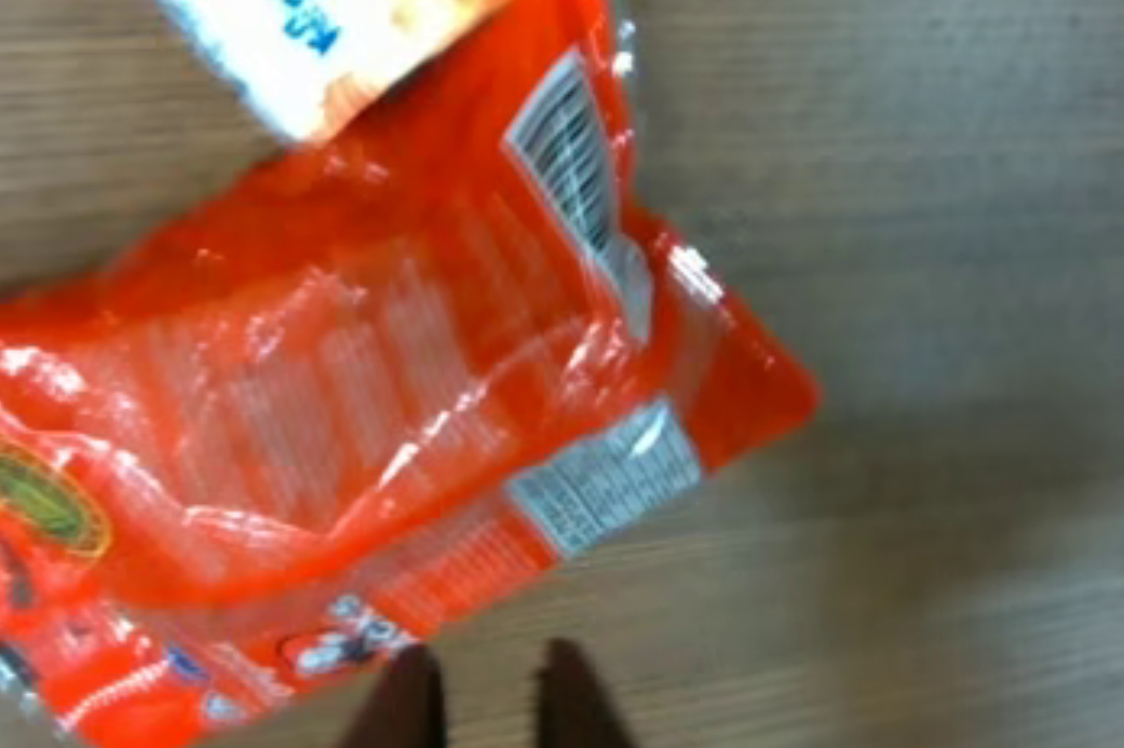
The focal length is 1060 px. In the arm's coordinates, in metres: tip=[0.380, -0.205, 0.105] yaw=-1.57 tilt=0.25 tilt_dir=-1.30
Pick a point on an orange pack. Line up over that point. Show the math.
Orange pack: at (238, 454)
Going straight down, the gripper lands at: (374, 363)
Offset right in the image ≈ -0.022 m
Offset up in the image ≈ -0.016 m
Image right, in the arm's axes = (cos(yaw), sin(yaw)) = (cos(-1.57), sin(-1.57)) = (0.001, -1.000)
Image up, in the arm's axes = (-sin(yaw), cos(yaw)) = (1.000, 0.001)
Move = offset right × image right + offset up × image up = -0.022 × (0.001, -1.000) + (-0.016) × (1.000, 0.001) = (-0.016, 0.022) m
Goal = tip + move = (0.380, -0.205) + (-0.016, 0.022) = (0.364, -0.183) m
Distance to move = √((-0.016)² + 0.022²) = 0.027 m
Lined up already (within 0.02 m)? 0.027 ≥ 0.02, so no
